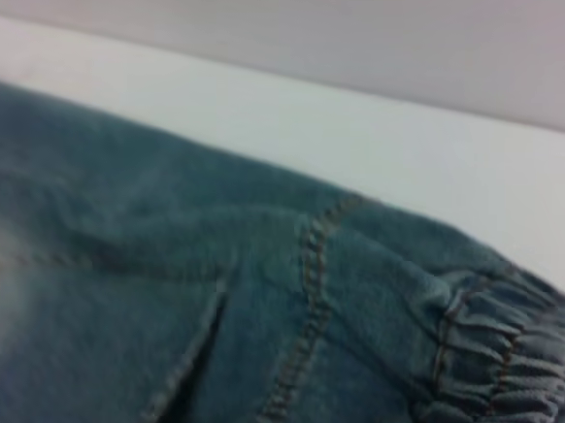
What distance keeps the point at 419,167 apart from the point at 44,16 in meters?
0.325

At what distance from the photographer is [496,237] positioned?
285 mm

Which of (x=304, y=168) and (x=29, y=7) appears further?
(x=29, y=7)

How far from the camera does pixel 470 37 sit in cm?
31.5

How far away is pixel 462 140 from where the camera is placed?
0.328 m

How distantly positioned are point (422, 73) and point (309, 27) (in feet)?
0.242

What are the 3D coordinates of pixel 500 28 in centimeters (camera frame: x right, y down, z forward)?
(11.1, -9.3, 30.3)

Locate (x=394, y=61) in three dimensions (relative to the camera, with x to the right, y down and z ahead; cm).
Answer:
(6.6, -8.9, 34.9)

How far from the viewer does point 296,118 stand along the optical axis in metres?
0.356

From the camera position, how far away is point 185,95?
384 mm

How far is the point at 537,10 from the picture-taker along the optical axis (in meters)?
0.287

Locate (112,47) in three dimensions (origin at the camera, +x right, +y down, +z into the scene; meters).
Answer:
(-0.123, -0.118, 0.428)

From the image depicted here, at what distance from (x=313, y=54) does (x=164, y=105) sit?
0.100m

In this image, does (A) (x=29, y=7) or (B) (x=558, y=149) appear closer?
(B) (x=558, y=149)

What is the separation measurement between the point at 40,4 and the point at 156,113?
171 millimetres

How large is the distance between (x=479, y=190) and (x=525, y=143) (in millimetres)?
43

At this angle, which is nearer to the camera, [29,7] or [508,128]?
[508,128]

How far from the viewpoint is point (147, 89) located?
393 mm

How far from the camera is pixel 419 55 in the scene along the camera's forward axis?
33.8 centimetres

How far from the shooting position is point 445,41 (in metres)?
0.324

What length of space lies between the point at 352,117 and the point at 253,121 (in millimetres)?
60
